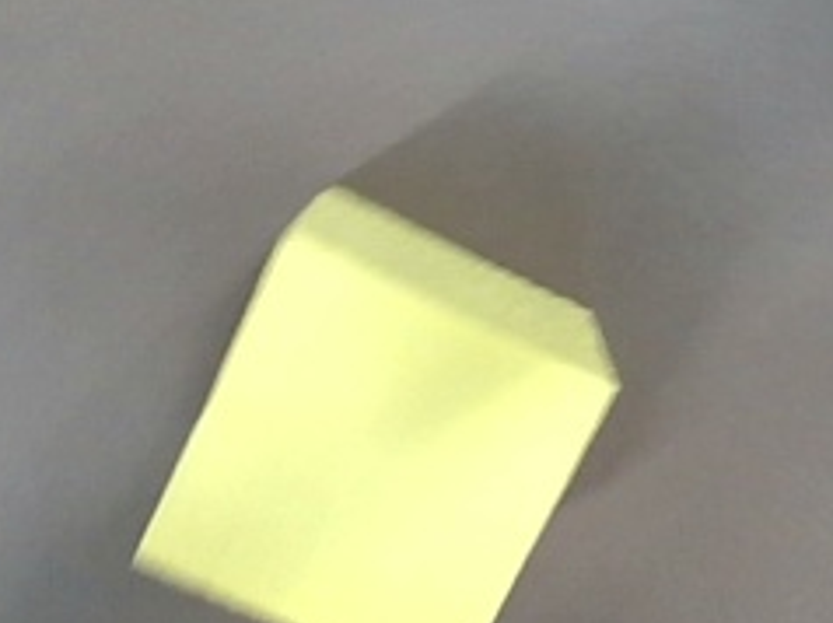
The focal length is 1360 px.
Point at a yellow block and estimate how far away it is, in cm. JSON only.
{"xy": [404, 411], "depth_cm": 22.1}
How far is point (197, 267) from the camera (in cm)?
27.9
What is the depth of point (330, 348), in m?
0.219
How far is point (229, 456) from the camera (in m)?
0.223
